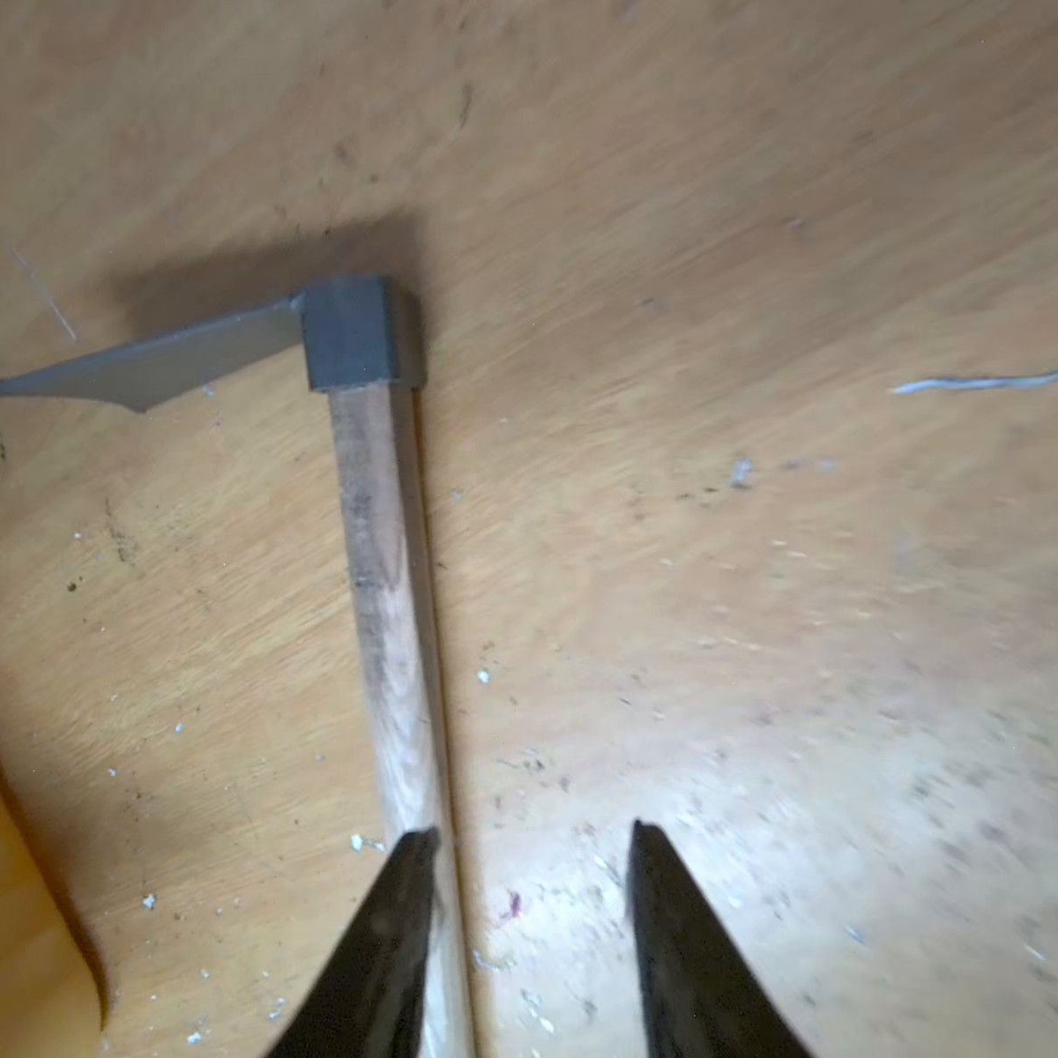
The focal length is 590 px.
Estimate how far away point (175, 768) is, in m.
0.255
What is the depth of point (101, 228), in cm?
23.8
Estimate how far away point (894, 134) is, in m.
0.161
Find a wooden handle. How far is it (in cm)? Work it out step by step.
Position in the image: (373, 420)
Opposite edges: (370, 727), (443, 718)
Size in the image = sqrt((443 - 370)**2 + (727 - 718)**2) = 74 px
True size ~ 2.4 cm
Depth = focal length * true size / size in the image = 590 * 2.4 / 74 = 19.1 cm
